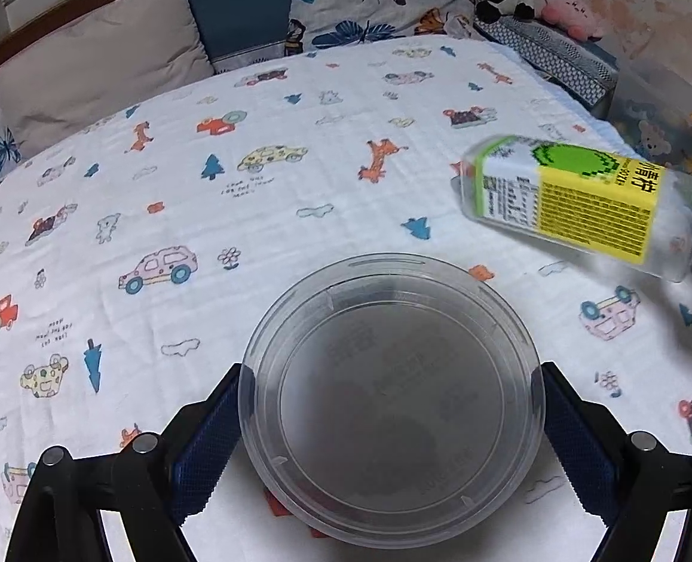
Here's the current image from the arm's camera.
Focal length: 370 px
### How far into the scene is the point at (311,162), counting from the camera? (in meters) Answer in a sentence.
From where the picture was taken, the point at (311,162) is about 0.269 meters away.

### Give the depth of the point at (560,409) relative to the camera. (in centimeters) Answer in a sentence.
In this image, the depth of the point at (560,409) is roughly 8.0 centimeters.

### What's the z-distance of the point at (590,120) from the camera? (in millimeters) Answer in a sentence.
The camera is separated from the point at (590,120) by 311 millimeters.

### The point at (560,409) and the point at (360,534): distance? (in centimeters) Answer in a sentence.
The actual distance between the point at (560,409) and the point at (360,534) is close to 6.7 centimeters.

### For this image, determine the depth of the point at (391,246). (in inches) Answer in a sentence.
The point at (391,246) has a depth from the camera of 8.7 inches.

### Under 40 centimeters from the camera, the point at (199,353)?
yes

